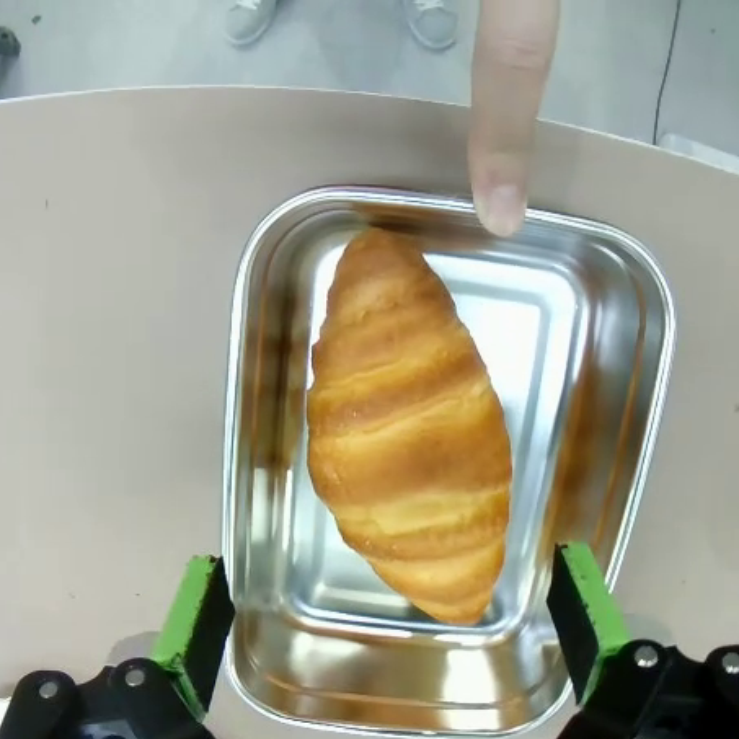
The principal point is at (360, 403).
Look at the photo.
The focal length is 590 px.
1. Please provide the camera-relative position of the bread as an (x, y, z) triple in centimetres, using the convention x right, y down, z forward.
1.4, 0.9, 16.8
